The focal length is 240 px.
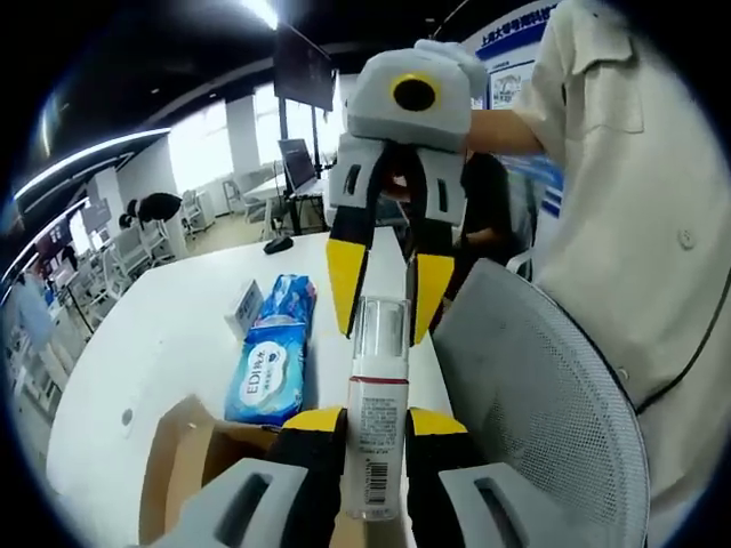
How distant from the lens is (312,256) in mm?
653

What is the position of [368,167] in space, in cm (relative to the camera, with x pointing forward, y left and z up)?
(12.9, 0.5, 7.8)

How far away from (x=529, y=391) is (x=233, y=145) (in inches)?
196.50

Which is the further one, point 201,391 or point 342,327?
point 201,391

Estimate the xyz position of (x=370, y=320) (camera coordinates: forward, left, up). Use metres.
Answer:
(0.117, 0.003, -0.011)

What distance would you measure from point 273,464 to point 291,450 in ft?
0.04

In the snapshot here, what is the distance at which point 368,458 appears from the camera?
0.09 metres

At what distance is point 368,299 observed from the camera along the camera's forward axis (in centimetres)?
12.0

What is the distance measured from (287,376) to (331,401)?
0.231 feet

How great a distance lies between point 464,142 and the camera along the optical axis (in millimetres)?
126

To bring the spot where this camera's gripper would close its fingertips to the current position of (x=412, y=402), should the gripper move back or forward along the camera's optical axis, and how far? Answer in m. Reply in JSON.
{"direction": "forward", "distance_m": 0.176}

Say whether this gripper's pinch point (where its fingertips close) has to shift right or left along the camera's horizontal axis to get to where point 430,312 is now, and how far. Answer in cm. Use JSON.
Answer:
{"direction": "right", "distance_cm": 3.0}

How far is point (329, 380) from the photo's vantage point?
0.34m

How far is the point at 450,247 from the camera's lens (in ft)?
0.42

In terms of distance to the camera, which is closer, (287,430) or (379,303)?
(287,430)

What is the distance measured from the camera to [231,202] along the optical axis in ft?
12.17

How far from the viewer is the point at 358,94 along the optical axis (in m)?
0.10

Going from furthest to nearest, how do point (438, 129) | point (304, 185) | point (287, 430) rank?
1. point (304, 185)
2. point (438, 129)
3. point (287, 430)

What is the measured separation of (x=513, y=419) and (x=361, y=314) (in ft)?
0.82

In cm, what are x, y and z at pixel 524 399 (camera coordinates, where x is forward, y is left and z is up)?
(22.7, -17.4, -12.0)

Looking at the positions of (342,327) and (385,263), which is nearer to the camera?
(342,327)

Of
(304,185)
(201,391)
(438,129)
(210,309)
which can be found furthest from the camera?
(304,185)

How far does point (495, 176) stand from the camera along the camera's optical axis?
845 mm

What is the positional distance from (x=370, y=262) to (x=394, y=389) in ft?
1.70

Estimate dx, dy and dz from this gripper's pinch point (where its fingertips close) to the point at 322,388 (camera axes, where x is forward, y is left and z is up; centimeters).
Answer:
(20.0, 7.6, -8.1)

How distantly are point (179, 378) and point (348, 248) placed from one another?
451 millimetres

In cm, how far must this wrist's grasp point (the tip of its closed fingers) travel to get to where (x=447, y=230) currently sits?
9.8
